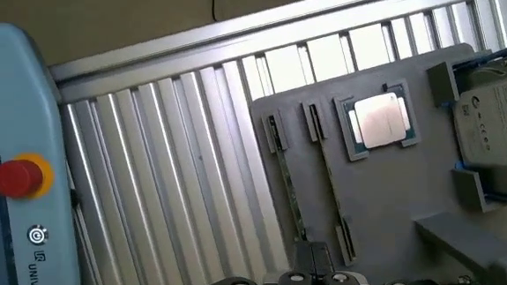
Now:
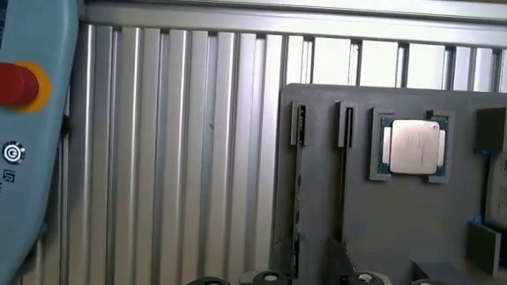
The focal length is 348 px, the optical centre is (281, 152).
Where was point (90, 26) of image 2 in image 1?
[69, 105]
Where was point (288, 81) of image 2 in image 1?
[254, 98]
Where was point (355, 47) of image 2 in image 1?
[303, 49]
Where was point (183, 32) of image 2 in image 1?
[150, 84]
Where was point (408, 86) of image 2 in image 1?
[359, 68]
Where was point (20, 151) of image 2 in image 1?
[43, 232]
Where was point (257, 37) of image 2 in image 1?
[215, 68]
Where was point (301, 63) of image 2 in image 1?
[260, 79]
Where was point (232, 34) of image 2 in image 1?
[192, 73]
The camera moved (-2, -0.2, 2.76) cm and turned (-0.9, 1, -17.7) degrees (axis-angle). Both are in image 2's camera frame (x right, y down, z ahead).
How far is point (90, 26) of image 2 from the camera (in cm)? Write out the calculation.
Same point in image 1: (69, 105)
Lens distortion: small
Corrected for the turn = (69, 105) rotated by (0.9, -1, 17.7) degrees = (85, 35)
Disparity in y = 35 − 26 = 9 px, too small to triangulate
Depth ≈ 28.7 cm
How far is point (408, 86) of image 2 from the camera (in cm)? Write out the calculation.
Same point in image 1: (359, 68)
Lens distortion: small
Corrected for the turn = (359, 68) rotated by (0.9, -1, 17.7) degrees = (376, 89)
Disparity in x = 376 − 408 = -32 px
Pixels from centre = 376 − 281 = 95 px
Depth = (focal length × move right − pixels from centre × move ahead) / disparity = (348 × (-2) − 95 × 2.76) / (-32) = (-696 − 262.2) / (-32) = -958.2 / (-32) = 29.9 cm
